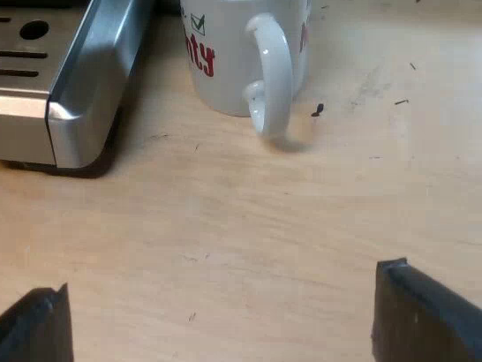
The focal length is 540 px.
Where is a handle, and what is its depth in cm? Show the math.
Location: (268, 95)
Edges: (267, 13), (267, 138)
Apparent span = 138 - 13 = 125 px
True span ≈ 7.1 cm
Distance = focal length × true span / apparent span = 540 × 7.1 / 125 = 30.7 cm
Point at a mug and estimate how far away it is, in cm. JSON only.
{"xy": [245, 18], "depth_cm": 30.1}
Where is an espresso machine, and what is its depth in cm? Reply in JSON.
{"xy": [27, 51], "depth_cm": 33.7}
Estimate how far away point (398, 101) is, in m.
0.368
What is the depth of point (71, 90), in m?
0.321
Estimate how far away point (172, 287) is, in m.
0.302
